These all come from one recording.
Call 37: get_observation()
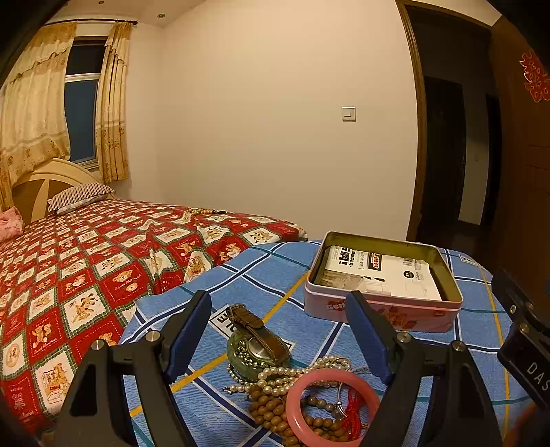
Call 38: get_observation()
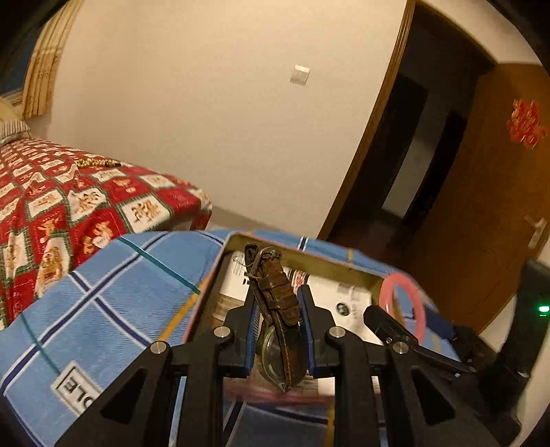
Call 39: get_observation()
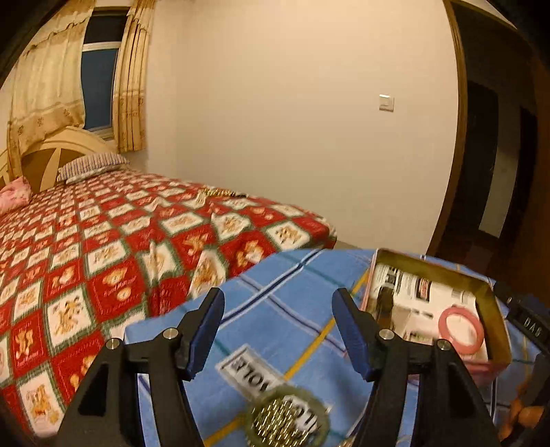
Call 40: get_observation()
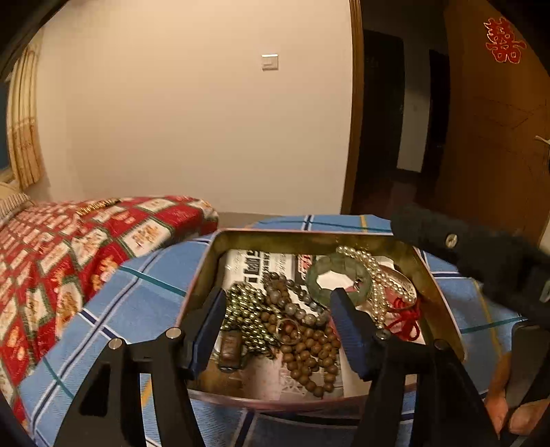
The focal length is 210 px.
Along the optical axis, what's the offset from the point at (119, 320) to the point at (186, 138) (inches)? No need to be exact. 39 in
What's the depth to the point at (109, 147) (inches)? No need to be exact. 46 in
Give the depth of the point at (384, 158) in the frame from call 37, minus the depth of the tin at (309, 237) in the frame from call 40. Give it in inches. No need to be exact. 36 in
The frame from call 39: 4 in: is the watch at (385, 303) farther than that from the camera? yes
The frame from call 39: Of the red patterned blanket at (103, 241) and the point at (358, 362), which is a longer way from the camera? the red patterned blanket at (103, 241)
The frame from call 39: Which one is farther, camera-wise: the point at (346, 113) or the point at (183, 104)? the point at (183, 104)
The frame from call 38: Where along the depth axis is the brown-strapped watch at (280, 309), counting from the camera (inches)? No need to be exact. 4 in
